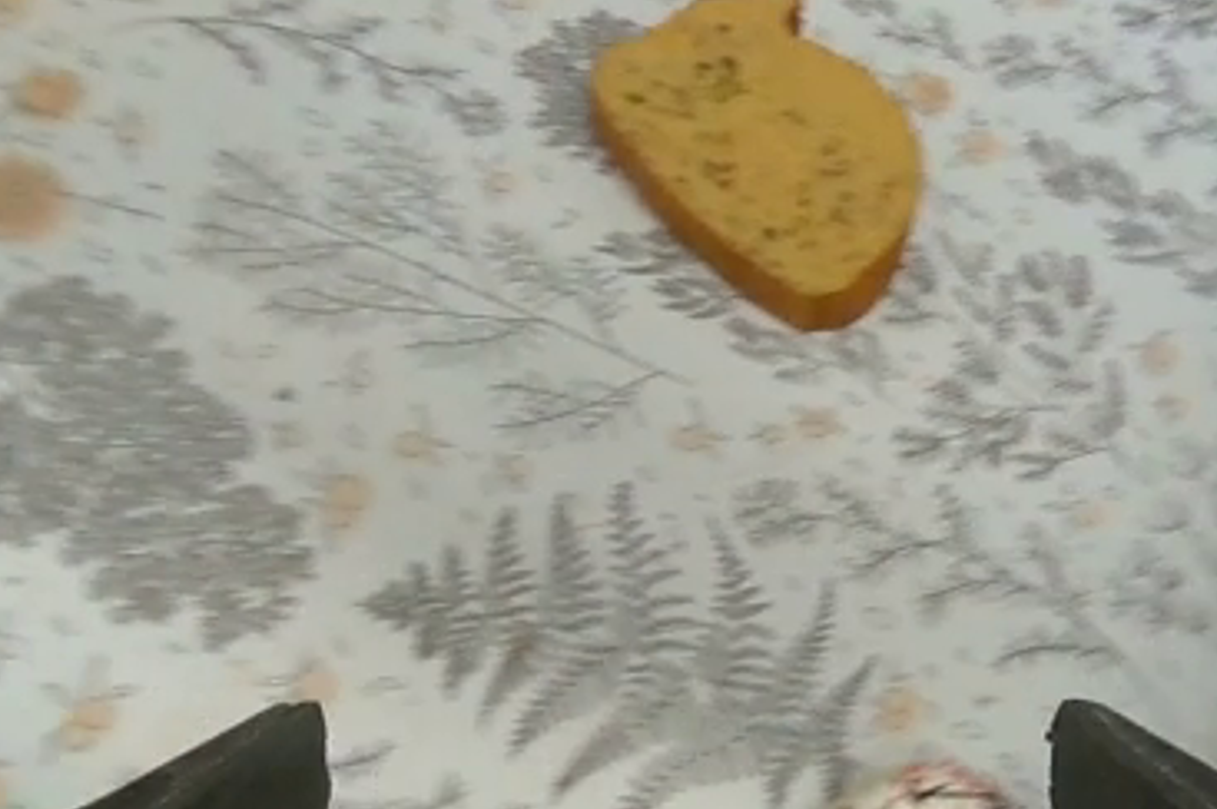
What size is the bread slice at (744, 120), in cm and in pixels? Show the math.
Physical span: about 11.4 cm
Endpoints: (659, 24), (887, 283)
Span in the image = sqrt((887 - 659)^2 + (283 - 24)^2) = 345 px
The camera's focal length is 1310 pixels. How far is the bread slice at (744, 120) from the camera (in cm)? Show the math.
Distance from the camera = focal length * physical span / span in the image = 1310 * 11.4 / 345 = 43.3 cm
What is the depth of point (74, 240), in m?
0.403
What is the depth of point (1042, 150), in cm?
47.0
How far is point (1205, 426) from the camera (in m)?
0.453
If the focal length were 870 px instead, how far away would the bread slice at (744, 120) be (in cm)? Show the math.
Distance from the camera = focal length * physical span / span in the image = 870 * 11.4 / 345 = 28.7 cm
